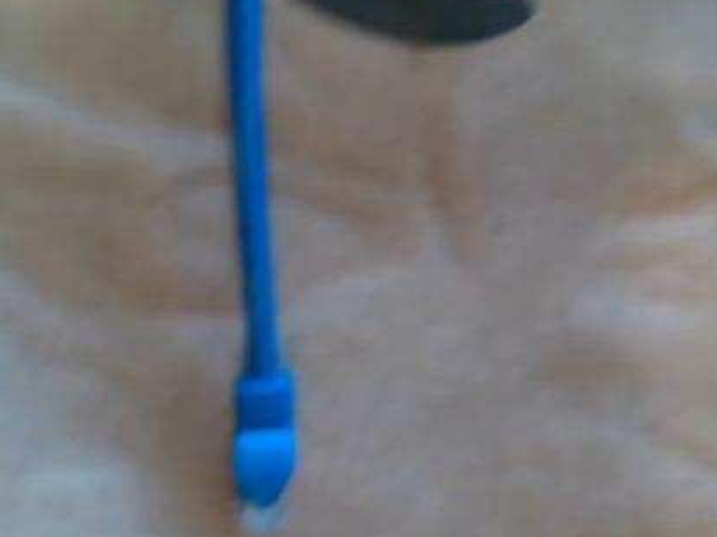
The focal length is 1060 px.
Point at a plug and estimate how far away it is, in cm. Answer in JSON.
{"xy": [266, 450], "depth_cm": 24.0}
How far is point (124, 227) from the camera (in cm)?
22.2
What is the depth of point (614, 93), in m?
0.219
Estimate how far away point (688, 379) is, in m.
0.244
